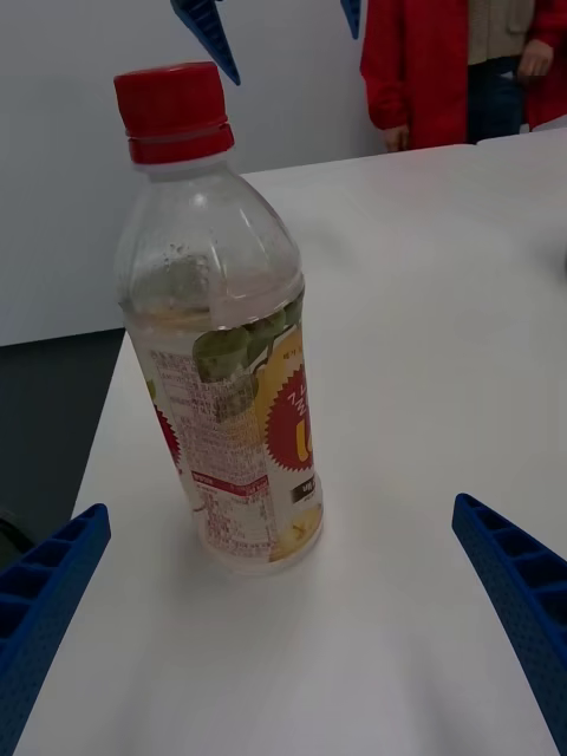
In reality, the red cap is 2.8cm wide.
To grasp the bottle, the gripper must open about 5.8cm.
